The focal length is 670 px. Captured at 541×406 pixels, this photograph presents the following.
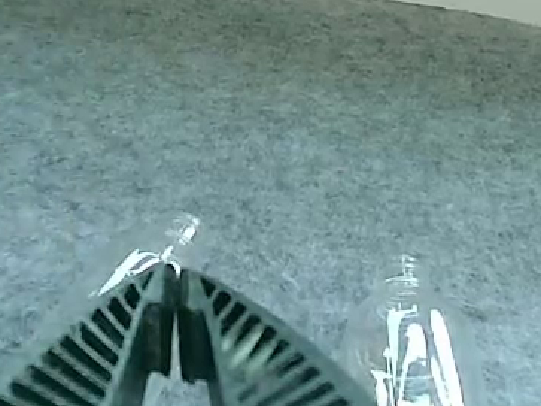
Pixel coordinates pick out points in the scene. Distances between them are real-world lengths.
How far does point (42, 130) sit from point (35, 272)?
83mm

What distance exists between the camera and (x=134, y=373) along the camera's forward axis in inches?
4.21

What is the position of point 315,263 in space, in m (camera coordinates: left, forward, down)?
(-0.017, 0.270, 0.024)

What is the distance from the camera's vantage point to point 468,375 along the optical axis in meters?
0.243

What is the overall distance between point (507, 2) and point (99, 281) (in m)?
0.320

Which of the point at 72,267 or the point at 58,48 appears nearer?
the point at 72,267

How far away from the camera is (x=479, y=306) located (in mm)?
266

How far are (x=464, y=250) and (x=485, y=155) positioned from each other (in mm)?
68

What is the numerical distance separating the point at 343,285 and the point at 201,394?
7.1 centimetres

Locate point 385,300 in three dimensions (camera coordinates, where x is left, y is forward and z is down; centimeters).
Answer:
(-4.3, 26.1, 3.7)

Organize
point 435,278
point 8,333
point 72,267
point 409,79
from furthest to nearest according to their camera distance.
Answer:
point 409,79
point 435,278
point 72,267
point 8,333

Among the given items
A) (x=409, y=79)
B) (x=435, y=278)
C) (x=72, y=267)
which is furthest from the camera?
(x=409, y=79)

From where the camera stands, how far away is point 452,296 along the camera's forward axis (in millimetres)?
268

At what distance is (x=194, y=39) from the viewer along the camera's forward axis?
375mm

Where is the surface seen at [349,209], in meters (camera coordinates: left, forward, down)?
(-0.034, 0.294, 0.003)

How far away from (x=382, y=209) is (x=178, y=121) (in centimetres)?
10.5

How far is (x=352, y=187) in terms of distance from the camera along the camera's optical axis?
0.304 metres

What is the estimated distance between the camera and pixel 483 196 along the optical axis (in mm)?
312

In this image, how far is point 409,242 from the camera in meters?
0.285

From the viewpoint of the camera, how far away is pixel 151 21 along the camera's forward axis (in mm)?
382

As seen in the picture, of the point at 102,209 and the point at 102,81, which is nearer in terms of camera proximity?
the point at 102,209

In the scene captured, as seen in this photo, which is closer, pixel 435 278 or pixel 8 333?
pixel 8 333

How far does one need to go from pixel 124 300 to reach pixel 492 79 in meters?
0.314
